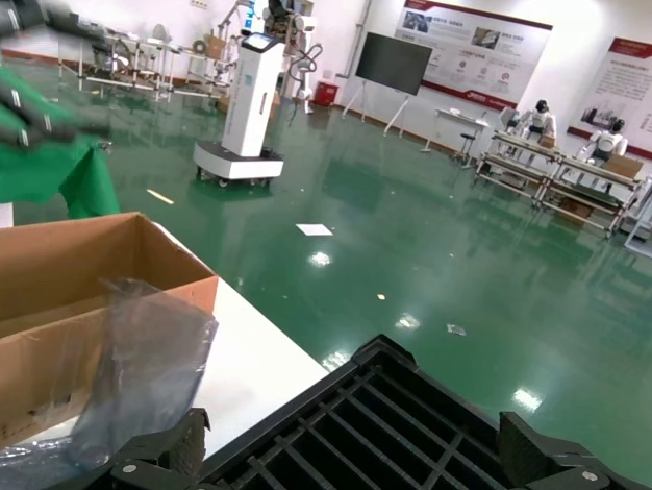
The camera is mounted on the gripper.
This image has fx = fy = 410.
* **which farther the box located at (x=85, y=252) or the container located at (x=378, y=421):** box
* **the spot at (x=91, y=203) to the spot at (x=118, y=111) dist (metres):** 3.64
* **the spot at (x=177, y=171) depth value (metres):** 3.47
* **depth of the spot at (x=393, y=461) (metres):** 0.48
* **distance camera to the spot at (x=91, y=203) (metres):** 1.51
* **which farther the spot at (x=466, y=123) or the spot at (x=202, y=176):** spot at (x=466, y=123)
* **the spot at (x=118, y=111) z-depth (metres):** 4.56
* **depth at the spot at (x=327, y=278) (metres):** 2.50
